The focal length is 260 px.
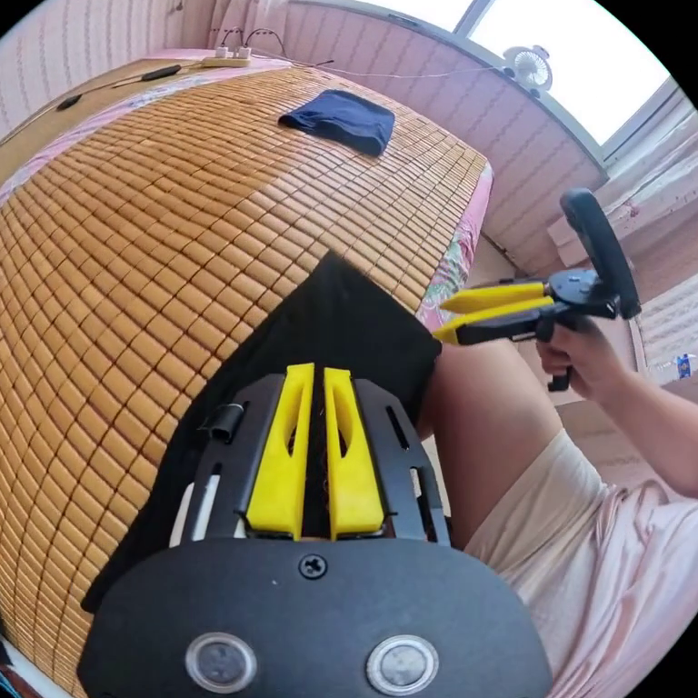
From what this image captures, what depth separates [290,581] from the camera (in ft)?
0.126

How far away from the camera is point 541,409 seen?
26.7 centimetres

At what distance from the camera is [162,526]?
0.153m

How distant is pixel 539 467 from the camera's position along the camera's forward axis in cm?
22.3

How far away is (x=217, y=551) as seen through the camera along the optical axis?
4.1 cm
